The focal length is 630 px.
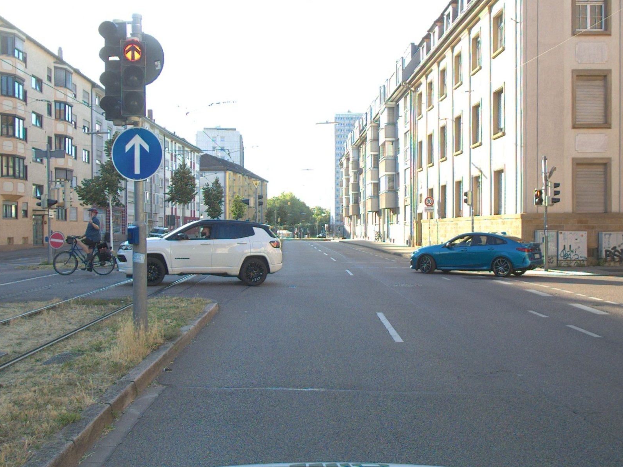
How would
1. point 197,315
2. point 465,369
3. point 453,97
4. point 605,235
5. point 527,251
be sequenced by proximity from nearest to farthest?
point 465,369 → point 197,315 → point 527,251 → point 605,235 → point 453,97

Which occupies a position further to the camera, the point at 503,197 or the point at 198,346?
the point at 503,197

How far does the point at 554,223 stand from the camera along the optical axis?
992 inches

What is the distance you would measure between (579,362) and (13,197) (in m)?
45.2

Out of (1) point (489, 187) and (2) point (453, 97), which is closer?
(1) point (489, 187)

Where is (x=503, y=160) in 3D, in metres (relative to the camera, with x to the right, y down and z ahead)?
(8.41, -3.03, 27.58)

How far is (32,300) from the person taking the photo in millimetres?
12778

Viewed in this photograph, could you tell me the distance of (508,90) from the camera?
87.5ft

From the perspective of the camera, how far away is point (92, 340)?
794 centimetres

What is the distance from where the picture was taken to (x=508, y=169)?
26.8m

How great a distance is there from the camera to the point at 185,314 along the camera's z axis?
32.6 feet

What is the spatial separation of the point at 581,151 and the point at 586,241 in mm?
3478

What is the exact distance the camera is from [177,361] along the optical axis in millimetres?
7201

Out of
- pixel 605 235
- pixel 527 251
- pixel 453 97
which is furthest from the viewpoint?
pixel 453 97

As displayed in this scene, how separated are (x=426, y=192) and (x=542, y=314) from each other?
31058mm

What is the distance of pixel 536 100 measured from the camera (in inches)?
994

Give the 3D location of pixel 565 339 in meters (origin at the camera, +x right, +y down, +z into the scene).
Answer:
(3.62, 1.43, 8.99)

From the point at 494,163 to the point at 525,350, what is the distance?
21802 mm

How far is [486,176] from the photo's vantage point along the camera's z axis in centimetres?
2972

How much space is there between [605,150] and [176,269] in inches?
719

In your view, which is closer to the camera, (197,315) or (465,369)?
(465,369)

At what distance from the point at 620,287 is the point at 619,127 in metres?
11.4

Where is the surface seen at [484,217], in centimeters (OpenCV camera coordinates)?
(816, -71, 2960)
